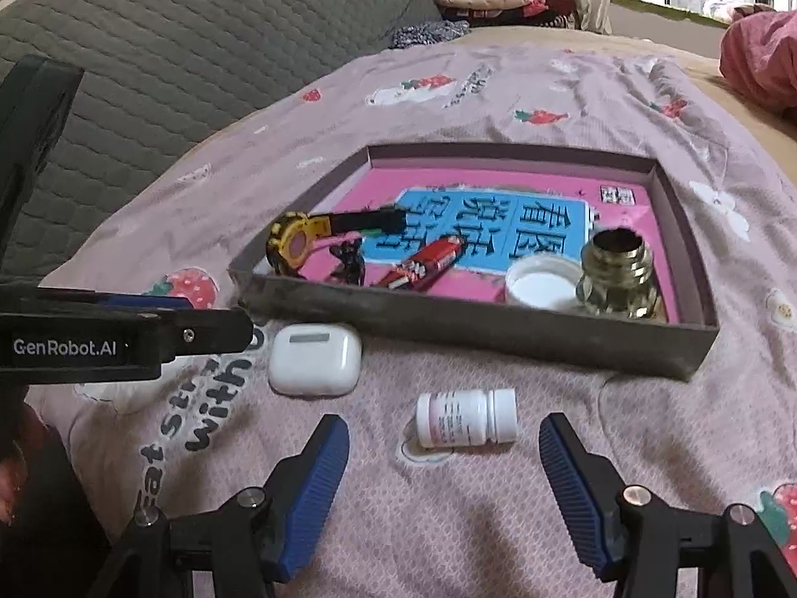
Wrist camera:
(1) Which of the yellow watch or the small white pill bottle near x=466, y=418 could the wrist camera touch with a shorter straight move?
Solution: the small white pill bottle
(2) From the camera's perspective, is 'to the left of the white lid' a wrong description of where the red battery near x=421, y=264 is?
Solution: no
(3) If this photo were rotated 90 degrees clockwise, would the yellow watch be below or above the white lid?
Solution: above
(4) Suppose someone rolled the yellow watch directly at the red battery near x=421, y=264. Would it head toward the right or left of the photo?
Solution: right
